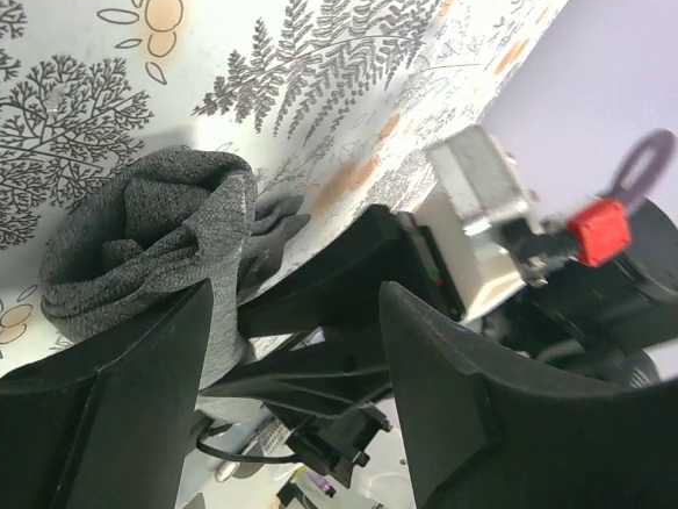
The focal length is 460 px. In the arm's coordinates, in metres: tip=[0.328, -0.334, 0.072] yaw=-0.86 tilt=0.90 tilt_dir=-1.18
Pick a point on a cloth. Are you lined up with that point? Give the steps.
Cloth: pixel (173, 223)
Where the gripper would land if lowered straight down: (184, 201)
Error right in the picture: about -0.013 m
Error up in the picture: about 0.023 m, ignoring height (the point only appears below the landing spot because of the viewpoint)
Picture right, in the arm's axes = (cos(yaw), sin(yaw)) = (cos(-0.86), sin(-0.86)) = (0.652, -0.758)
Picture up, in the arm's axes = (-sin(yaw), cos(yaw)) = (0.758, 0.652)
Move = error right * picture right + error up * picture up = -0.013 * (0.652, -0.758) + 0.023 * (0.758, 0.652) = (0.009, 0.025) m
Goal = tip + move = (0.328, -0.334) + (0.009, 0.025) = (0.337, -0.309) m
Length of the move = sqrt(0.009^2 + 0.025^2) = 0.027 m
Lined up (within 0.02 m)? 0.027 >= 0.02, so no
